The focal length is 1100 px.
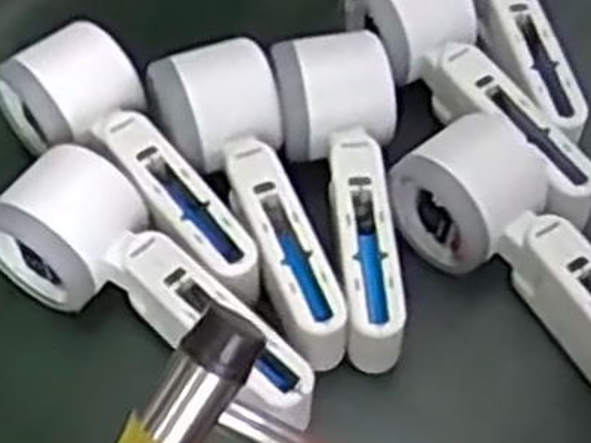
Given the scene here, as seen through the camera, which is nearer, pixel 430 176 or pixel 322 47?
pixel 430 176

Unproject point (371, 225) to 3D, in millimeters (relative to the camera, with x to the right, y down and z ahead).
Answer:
(34, 2, 495)

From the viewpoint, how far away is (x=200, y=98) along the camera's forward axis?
0.515 meters

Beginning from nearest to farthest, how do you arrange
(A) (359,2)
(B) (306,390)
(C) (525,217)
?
(B) (306,390), (C) (525,217), (A) (359,2)

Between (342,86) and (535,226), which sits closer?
(535,226)

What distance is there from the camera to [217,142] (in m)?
0.515

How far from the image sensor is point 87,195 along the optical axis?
1.614 feet

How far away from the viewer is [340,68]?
1.733 ft

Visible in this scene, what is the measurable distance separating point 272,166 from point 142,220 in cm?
6.2

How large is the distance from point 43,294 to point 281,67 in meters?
0.152

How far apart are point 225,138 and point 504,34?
6.12 inches

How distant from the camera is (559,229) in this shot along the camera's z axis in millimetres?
473

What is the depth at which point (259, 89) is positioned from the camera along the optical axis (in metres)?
0.519

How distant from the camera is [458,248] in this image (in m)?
0.494

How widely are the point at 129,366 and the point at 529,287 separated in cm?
18.1

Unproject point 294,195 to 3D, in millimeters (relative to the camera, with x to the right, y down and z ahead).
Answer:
(0, -11, 487)

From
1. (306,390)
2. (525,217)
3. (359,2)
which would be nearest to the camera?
(306,390)

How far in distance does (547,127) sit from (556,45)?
0.053m

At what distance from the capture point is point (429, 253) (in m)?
0.510

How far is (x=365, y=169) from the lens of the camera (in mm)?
493

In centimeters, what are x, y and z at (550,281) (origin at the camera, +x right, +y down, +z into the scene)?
(11.0, 2.6, 47.1)

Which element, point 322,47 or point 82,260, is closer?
point 82,260

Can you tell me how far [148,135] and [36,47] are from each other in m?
0.070
